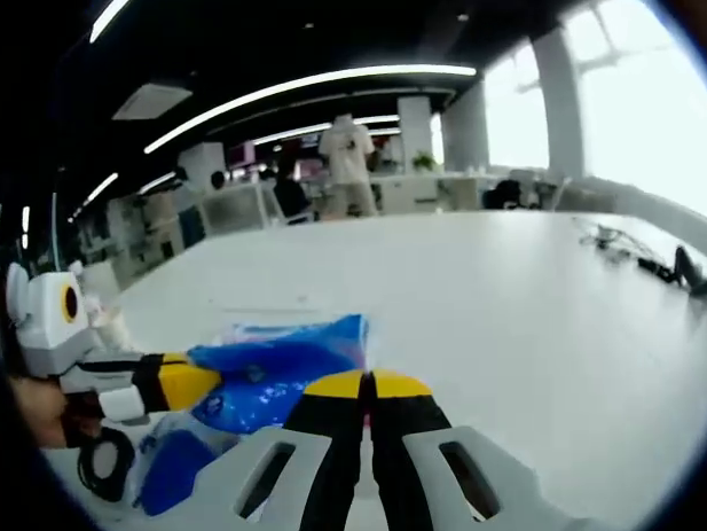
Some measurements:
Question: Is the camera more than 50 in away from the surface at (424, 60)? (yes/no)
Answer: Yes.

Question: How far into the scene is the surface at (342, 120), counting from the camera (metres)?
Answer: 2.230 m.

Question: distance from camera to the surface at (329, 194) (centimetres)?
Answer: 259.0 cm.

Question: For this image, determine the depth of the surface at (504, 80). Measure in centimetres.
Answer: 224.1 cm.

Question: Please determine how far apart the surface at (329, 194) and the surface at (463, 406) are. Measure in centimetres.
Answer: 260.8 cm.

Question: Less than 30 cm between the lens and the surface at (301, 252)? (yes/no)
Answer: No.

